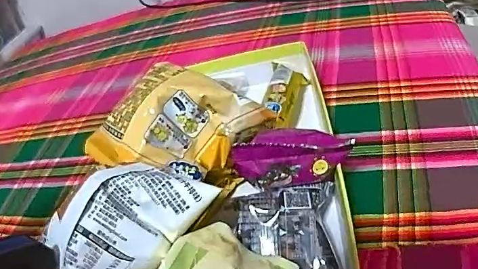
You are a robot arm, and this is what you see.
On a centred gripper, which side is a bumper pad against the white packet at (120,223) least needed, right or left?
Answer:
right
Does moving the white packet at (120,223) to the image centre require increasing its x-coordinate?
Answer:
yes
